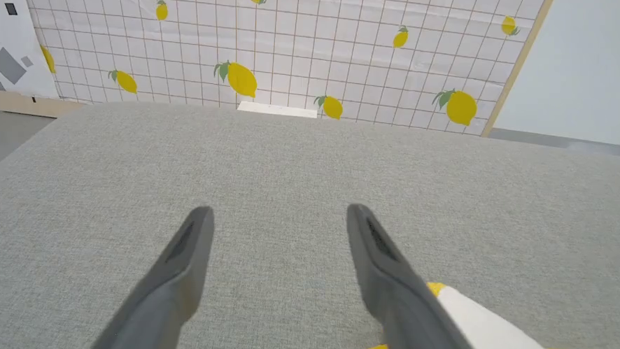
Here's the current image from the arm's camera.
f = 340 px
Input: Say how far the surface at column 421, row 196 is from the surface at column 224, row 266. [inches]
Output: That's roughly 7.5 in.
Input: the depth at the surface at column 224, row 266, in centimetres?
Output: I'd say 23.0 cm.
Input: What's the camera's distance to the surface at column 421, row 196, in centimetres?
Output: Roughly 32.3 cm from the viewpoint.
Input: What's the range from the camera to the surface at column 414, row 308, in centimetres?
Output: It's roughly 7.1 cm from the lens.
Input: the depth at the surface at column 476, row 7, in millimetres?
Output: 816 mm or so.
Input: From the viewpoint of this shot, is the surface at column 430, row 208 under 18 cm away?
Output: no
